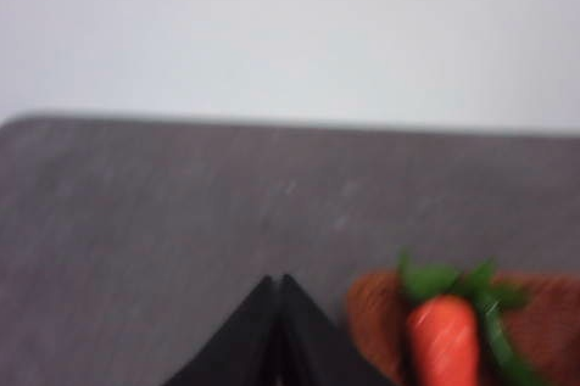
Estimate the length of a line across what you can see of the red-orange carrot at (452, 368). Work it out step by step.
Real size ≈ 3.5 cm
Opposite edges: (415, 372), (476, 367)
Size in pixels = sqrt((476 - 415)^2 + (372 - 367)^2) = 61 px
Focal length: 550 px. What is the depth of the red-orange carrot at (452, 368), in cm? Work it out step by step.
Depth = focal length * real size / size in pixels = 550 * 3.5 / 61 = 31.6 cm
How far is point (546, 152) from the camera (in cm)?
76.4
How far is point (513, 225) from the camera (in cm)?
58.1
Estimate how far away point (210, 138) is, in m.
0.745
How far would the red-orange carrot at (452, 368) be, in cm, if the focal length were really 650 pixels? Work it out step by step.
Depth = focal length * real size / size in pixels = 650 * 3.5 / 61 = 37.3 cm
